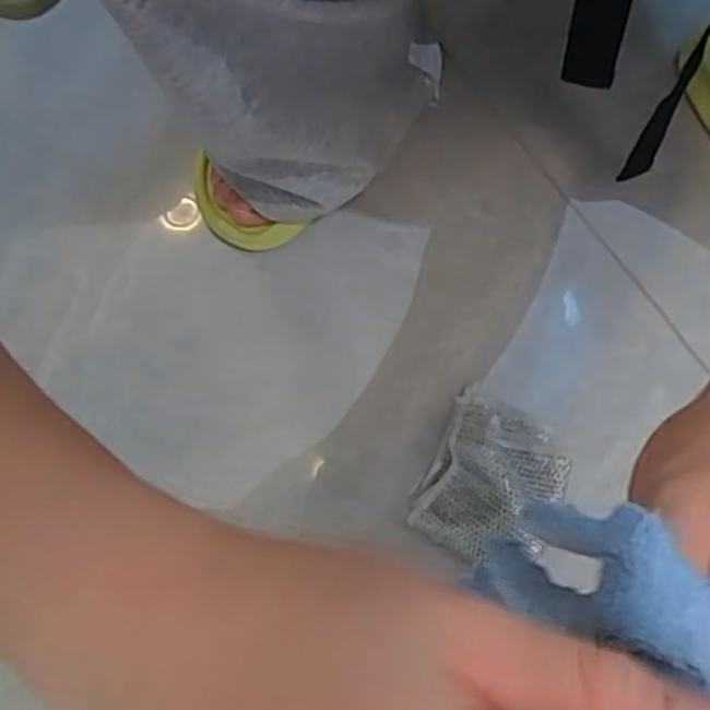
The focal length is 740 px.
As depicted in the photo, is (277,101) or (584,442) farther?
(584,442)

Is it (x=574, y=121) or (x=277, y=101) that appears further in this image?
(x=574, y=121)

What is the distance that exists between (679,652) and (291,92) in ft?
1.156

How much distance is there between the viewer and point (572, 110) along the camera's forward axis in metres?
0.593

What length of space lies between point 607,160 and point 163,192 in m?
0.345

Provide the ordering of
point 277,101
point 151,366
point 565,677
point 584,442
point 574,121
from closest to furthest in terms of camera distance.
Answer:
point 565,677 → point 277,101 → point 584,442 → point 151,366 → point 574,121

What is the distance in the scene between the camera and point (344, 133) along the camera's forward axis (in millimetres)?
475

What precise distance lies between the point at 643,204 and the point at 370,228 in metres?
0.203

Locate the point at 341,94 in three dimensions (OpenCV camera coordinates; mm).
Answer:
(-9, -165, 471)

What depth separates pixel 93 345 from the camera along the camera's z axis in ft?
1.753

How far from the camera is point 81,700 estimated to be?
0.153 meters

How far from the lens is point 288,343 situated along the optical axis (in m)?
0.528

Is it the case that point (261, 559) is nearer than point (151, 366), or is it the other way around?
point (261, 559)

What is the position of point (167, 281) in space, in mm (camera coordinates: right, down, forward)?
(-139, -55, 552)

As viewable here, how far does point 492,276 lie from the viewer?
535 millimetres

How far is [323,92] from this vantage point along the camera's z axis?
0.452 m

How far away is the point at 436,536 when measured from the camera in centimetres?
44.9

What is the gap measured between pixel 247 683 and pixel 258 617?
0.038ft

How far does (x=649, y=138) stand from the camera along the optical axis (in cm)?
50.4

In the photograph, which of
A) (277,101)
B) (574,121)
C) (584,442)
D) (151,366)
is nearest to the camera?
(277,101)

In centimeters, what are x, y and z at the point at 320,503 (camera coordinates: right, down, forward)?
(-2.2, 9.6, 48.0)

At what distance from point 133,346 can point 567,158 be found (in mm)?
355

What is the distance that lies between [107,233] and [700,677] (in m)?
0.510
